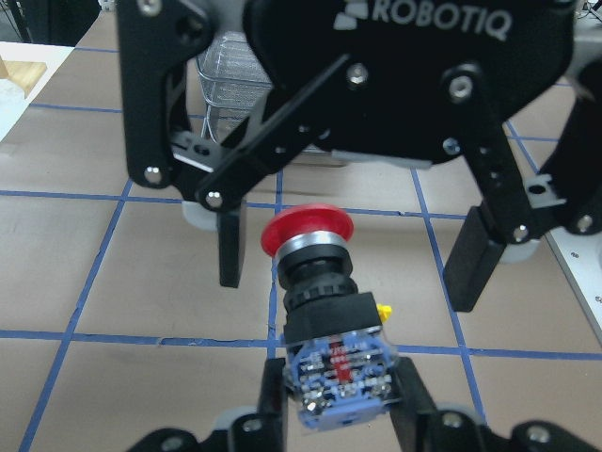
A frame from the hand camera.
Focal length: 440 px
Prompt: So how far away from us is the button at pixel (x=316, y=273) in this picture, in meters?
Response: 0.168 meters.

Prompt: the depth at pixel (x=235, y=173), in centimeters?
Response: 13.0 centimeters.

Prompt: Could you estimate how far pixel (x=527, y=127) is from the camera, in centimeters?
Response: 91.2 centimeters.

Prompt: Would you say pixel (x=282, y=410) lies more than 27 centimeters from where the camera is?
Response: No.

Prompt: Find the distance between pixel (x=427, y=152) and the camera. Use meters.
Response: 0.124 meters.

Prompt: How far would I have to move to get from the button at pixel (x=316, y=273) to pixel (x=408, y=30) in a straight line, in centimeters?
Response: 9.4 centimeters.

